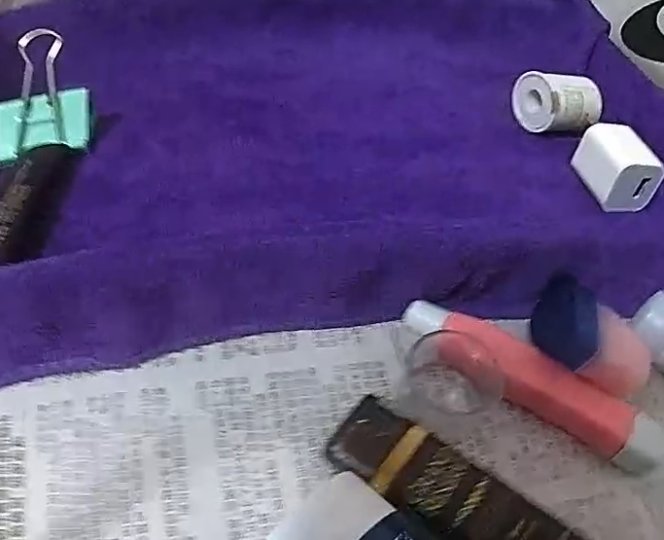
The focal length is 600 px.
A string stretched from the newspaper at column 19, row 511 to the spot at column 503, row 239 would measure 0.151 meters.
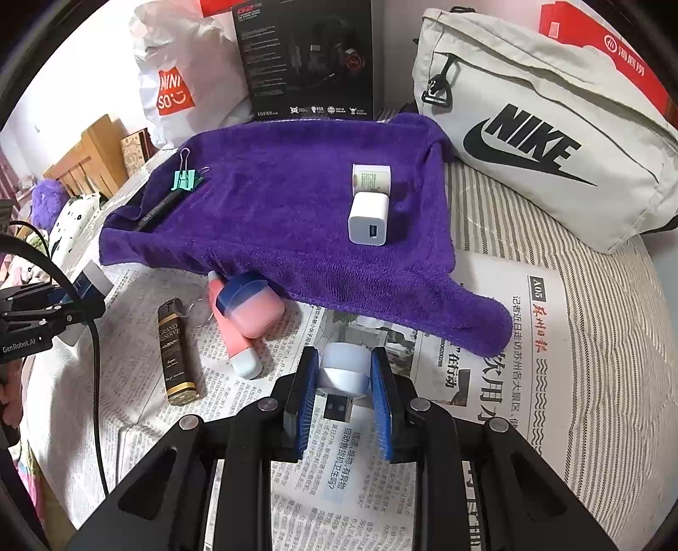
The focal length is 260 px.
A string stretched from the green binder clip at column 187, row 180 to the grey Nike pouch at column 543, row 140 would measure 0.382 meters.
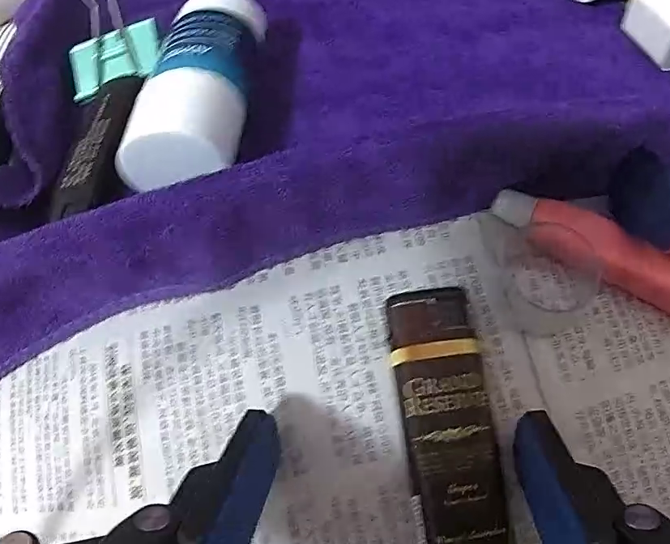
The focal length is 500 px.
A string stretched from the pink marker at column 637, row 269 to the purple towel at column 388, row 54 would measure 0.122 meters.
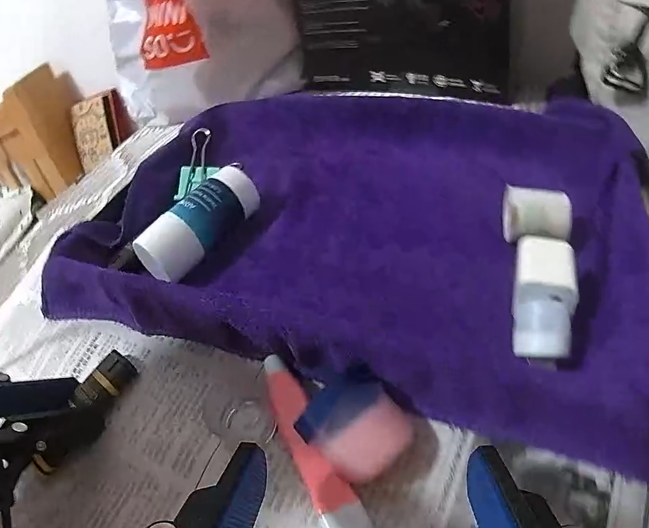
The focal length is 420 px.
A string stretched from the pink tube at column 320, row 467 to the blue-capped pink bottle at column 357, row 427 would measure 0.021 meters.
